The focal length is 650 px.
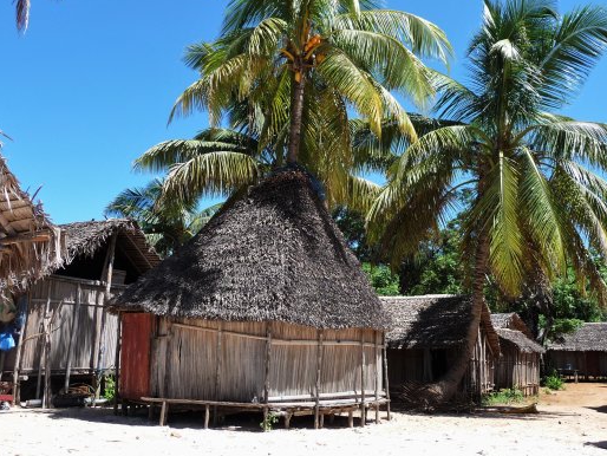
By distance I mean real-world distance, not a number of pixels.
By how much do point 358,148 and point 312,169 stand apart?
71.3 inches

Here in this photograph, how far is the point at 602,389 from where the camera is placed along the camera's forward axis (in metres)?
30.5

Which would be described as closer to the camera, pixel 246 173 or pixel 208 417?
pixel 208 417

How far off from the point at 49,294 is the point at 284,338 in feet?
21.8

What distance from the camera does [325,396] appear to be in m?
13.5

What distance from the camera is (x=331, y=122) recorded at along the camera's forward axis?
15.9 meters

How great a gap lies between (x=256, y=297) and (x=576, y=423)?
852cm

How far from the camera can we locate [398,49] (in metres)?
13.5

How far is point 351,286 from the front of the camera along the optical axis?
14172 mm

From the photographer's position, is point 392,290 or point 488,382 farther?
point 392,290

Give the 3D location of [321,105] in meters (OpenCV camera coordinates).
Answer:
(0.46, -3.04, 16.11)

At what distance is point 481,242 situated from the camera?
17559 millimetres

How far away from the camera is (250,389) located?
12.7 metres

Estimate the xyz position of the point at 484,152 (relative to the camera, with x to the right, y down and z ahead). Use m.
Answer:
(4.89, -2.02, 17.37)

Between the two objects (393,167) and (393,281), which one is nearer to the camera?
(393,167)

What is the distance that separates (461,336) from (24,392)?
471 inches

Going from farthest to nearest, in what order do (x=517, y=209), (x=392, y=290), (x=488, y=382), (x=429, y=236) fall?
(x=392, y=290), (x=488, y=382), (x=429, y=236), (x=517, y=209)

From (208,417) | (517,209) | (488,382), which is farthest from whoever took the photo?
(488,382)

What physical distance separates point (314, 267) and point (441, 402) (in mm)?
6811

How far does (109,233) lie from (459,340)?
10.3 meters

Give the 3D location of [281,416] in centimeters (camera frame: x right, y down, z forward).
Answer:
(-44, 381, 1330)

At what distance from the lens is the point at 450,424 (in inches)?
580

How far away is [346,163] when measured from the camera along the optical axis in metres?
16.0
